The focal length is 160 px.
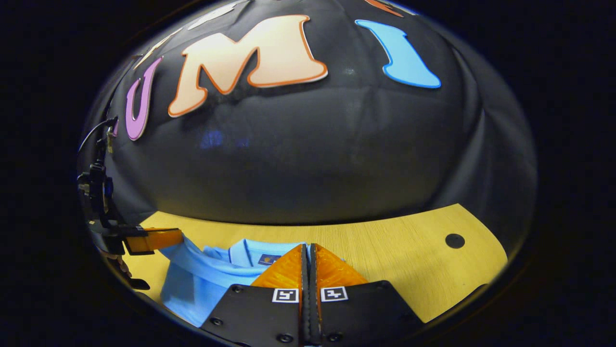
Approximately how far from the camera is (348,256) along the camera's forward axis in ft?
0.766

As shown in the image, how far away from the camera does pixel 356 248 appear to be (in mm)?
247

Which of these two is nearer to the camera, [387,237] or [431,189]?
[387,237]

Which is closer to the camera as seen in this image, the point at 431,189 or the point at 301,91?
the point at 301,91

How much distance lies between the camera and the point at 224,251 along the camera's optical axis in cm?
25.6

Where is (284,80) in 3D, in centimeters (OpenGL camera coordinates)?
(-4.1, 19.2, -21.7)

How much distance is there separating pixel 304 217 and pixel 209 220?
282 millimetres

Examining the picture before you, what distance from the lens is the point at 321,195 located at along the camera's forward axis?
0.979 feet

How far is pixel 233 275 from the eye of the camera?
0.178 metres

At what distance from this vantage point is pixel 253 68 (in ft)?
0.663

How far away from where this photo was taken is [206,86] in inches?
8.03

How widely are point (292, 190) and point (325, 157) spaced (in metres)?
0.094

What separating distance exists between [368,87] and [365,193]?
236 millimetres

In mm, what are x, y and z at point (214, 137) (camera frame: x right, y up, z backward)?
(-183, 89, -251)

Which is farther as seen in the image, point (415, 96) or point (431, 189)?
point (431, 189)

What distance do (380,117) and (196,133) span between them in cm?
36.7

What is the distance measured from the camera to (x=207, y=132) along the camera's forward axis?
0.807 feet
